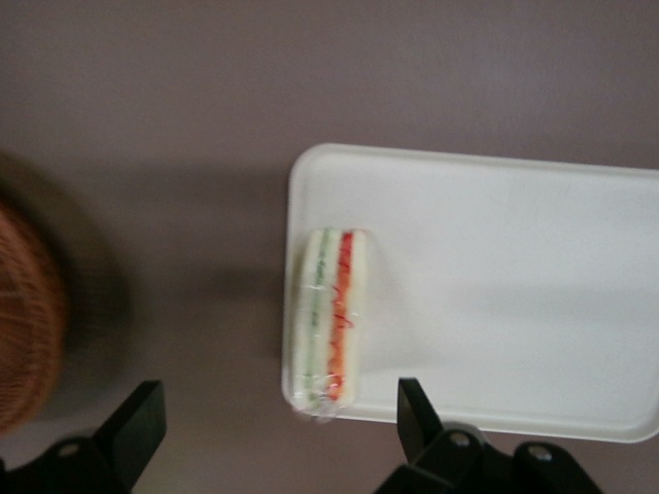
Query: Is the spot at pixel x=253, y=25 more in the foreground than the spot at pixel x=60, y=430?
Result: yes
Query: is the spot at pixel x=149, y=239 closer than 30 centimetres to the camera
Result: no
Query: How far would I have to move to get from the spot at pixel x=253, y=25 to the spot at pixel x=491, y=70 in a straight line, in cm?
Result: The distance from the spot at pixel x=253, y=25 to the spot at pixel x=491, y=70 is 19.1 centimetres.
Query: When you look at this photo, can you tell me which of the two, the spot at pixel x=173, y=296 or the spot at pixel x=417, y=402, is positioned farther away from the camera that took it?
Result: Between the spot at pixel x=173, y=296 and the spot at pixel x=417, y=402, the greater distance from the camera belongs to the spot at pixel x=173, y=296.
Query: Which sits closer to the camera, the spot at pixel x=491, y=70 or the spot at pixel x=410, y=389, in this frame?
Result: Between the spot at pixel x=491, y=70 and the spot at pixel x=410, y=389, the one that comes first in depth is the spot at pixel x=410, y=389.
